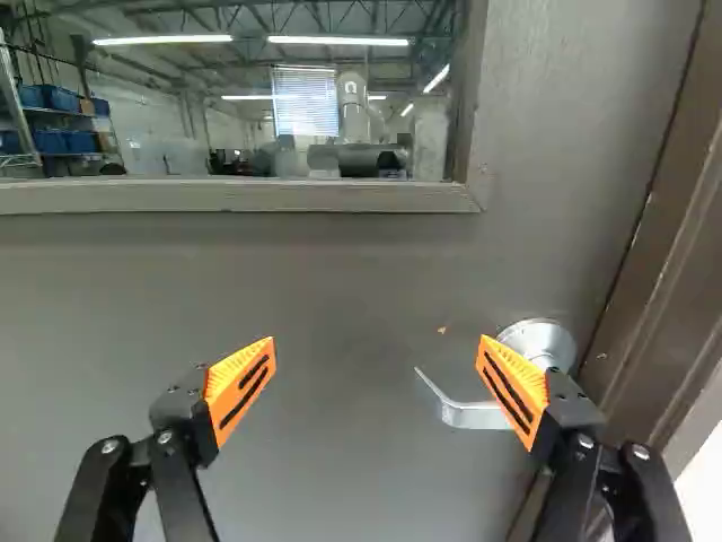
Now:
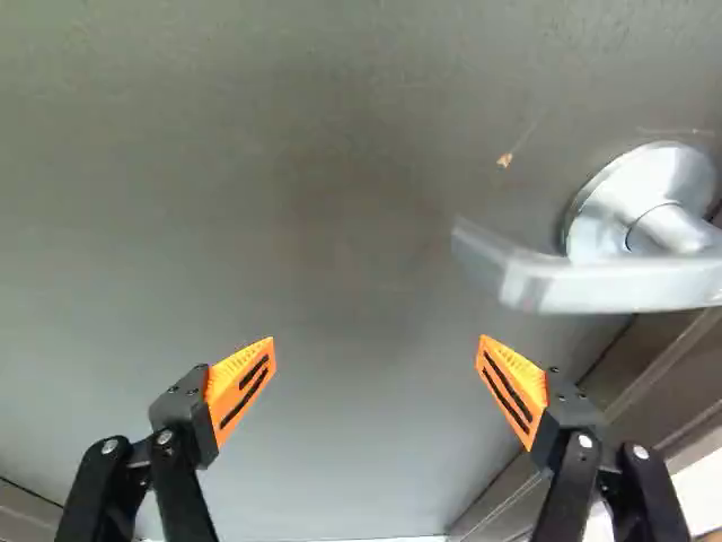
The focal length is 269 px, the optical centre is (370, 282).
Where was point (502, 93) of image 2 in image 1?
[432, 300]
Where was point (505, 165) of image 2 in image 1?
[443, 332]
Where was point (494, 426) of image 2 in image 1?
[473, 517]
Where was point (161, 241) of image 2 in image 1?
hidden
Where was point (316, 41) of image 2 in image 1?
[332, 282]
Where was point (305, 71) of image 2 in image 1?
[325, 293]
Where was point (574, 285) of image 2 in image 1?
[477, 417]
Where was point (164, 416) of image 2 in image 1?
on the gripper
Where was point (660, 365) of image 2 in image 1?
hidden
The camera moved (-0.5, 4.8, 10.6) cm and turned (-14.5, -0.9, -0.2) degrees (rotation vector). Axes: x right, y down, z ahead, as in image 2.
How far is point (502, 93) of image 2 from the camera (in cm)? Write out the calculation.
In image 1: (432, 300)
Lens distortion: small
Without the rotation = (432, 300) rotated by (14.5, 0.9, 0.2) degrees = (438, 231)
Parallax in y = 231 - 93 = 138 px
Pixels from centre = 231 - 282 = -51 px
Depth = (focal length * move down - pixels from centre * move ahead) / parallax = (269 * 4.8 - (-51) * 10.6) / 138 = (1291.2 - (-540.6)) / 138 = 1831.8 / 138 = 13.3 cm
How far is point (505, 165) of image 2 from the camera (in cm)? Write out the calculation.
In image 1: (443, 332)
Lens distortion: small
Without the rotation = (443, 332) rotated by (14.5, 0.9, 0.2) degrees = (446, 264)
Parallax in y = 264 - 165 = 99 px
Pixels from centre = 264 - 282 = -18 px
Depth = (focal length * move down - pixels from centre * move ahead) / parallax = (269 * 4.8 - (-18) * 10.6) / 99 = (1291.2 - (-190.8)) / 99 = 1482 / 99 = 15.0 cm
